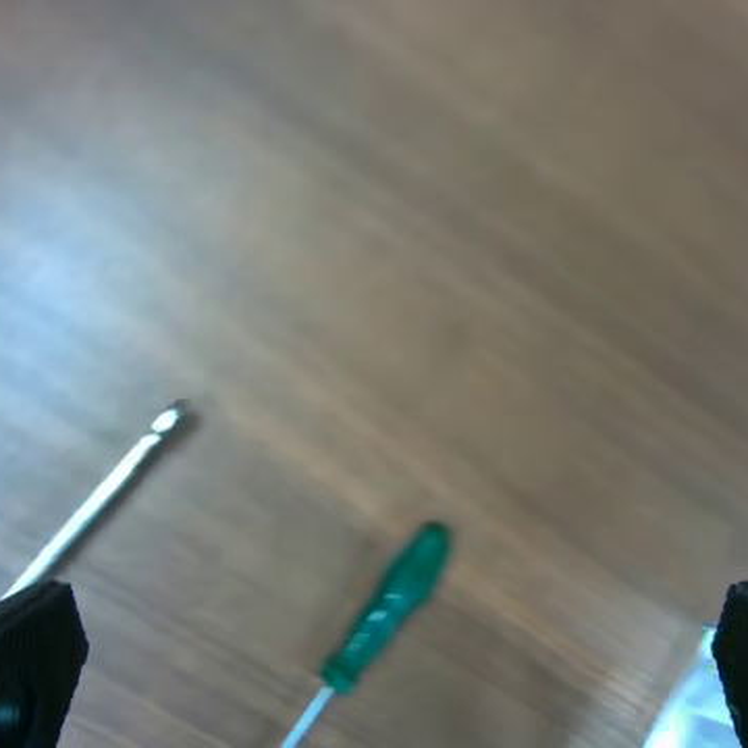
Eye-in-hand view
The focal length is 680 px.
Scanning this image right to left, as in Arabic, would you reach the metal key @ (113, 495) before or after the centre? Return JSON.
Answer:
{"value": "after"}
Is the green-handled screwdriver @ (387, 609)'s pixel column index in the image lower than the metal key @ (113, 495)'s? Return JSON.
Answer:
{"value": "no"}
